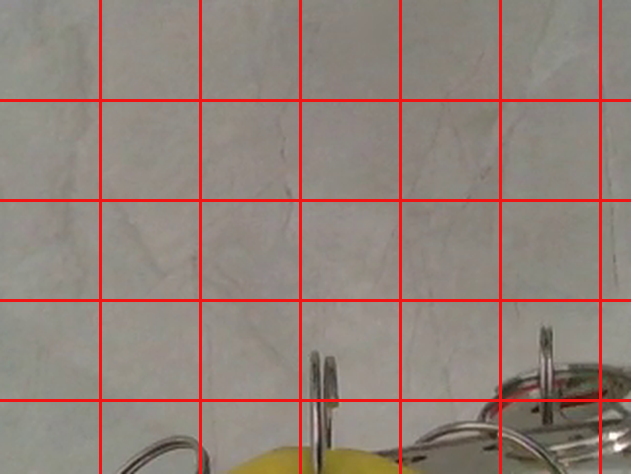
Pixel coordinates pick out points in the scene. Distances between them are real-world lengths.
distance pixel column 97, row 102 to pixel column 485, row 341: 25.9 cm
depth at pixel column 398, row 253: 33.3 cm
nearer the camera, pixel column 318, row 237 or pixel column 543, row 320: Pixel column 543, row 320
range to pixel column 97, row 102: 43.5 cm
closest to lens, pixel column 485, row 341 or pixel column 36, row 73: Pixel column 485, row 341
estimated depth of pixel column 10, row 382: 36.6 cm
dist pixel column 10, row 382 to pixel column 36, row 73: 19.7 cm
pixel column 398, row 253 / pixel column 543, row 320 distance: 6.7 cm
